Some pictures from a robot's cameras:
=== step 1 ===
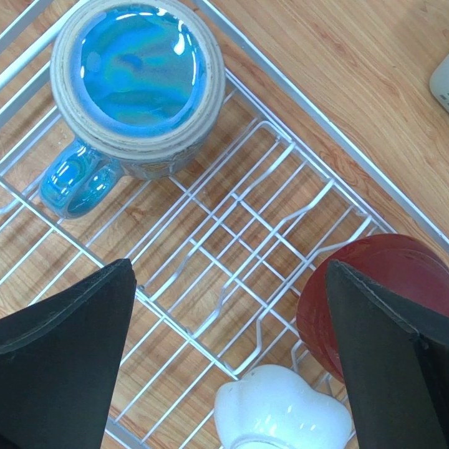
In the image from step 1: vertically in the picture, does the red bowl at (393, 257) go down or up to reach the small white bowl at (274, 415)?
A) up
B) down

B

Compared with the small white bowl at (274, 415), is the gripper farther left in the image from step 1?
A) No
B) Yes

B

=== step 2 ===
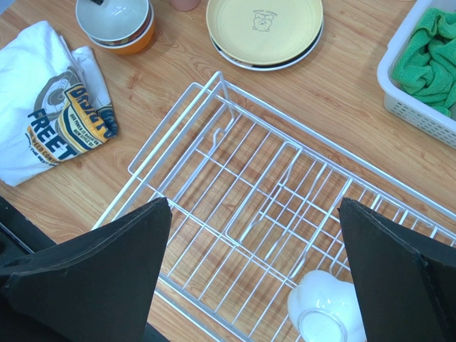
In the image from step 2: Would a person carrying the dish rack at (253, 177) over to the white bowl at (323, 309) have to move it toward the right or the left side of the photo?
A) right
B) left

A

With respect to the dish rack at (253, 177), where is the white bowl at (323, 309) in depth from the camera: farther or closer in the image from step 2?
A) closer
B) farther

A

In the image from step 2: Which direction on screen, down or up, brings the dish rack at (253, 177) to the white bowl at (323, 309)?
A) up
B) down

B

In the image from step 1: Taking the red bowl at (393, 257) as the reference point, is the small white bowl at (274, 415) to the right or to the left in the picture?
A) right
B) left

B

